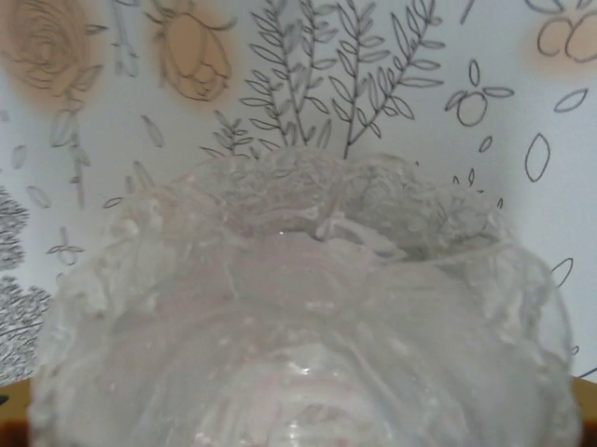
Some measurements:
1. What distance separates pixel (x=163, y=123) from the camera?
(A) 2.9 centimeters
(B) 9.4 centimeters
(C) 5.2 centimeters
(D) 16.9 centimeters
(B) 9.4 centimeters
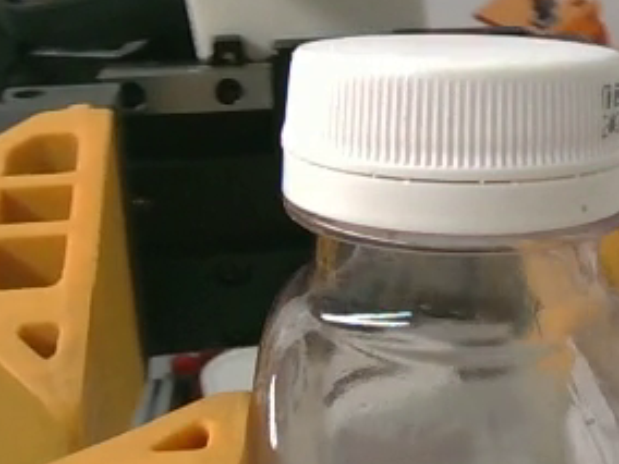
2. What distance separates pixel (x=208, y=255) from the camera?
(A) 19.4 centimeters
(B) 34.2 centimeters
(A) 19.4 centimeters
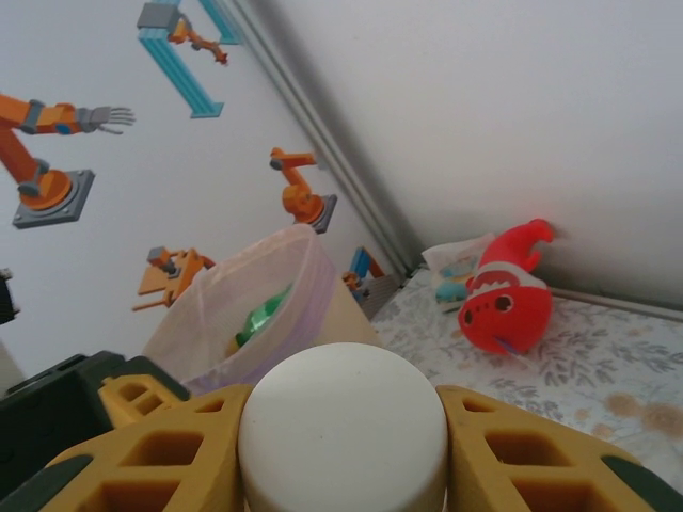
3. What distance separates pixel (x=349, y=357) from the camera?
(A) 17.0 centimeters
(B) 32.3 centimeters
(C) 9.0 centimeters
(C) 9.0 centimeters
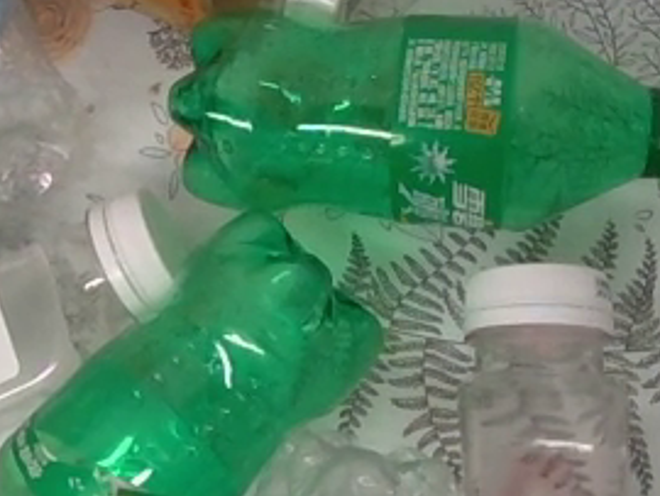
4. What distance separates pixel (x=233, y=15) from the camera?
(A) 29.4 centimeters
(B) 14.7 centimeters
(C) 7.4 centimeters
(A) 29.4 centimeters
